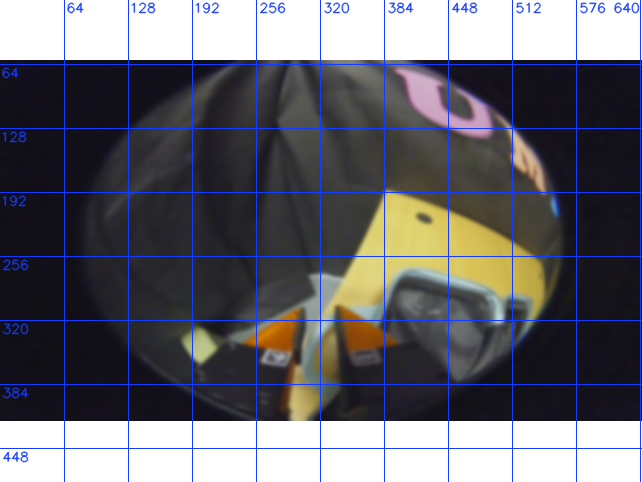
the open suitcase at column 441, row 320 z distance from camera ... 0.15m
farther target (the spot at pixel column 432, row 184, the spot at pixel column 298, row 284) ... the spot at pixel column 298, row 284
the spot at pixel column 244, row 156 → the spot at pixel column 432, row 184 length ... 0.60m
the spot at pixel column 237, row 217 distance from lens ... 0.47m
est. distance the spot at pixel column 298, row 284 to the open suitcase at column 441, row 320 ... 0.76m
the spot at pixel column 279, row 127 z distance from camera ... 0.39m
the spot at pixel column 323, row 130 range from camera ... 0.40m
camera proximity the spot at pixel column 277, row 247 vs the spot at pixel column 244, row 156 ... the spot at pixel column 244, row 156
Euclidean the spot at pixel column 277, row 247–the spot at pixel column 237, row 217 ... 0.24m
